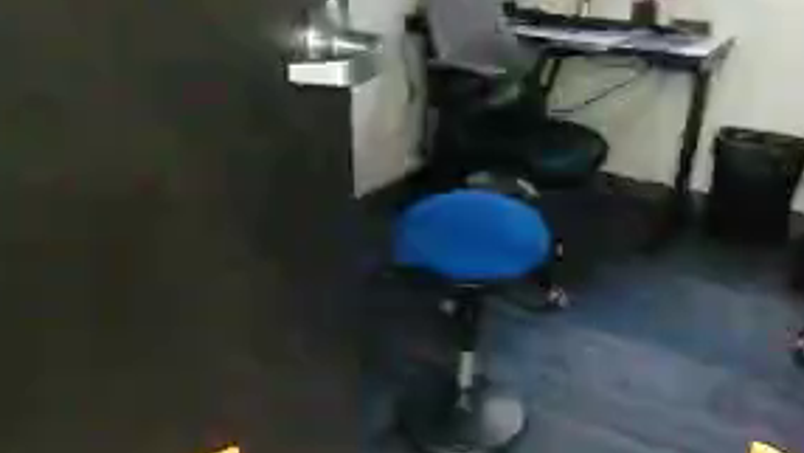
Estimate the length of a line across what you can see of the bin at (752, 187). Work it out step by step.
Actual size: about 30.9 cm
Edges: (712, 182), (793, 193)
Size in the image = sqrt((793 - 712)^2 + (193 - 182)^2) = 82 px
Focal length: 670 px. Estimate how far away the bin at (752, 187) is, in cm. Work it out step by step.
Distance = focal length * actual size / size in the image = 670 * 30.9 / 82 = 252.5 cm
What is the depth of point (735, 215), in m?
2.734
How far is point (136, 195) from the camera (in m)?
0.414
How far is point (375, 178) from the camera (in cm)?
283.4
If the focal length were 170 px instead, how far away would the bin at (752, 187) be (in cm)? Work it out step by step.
Distance = focal length * actual size / size in the image = 170 * 30.9 / 82 = 64.1 cm
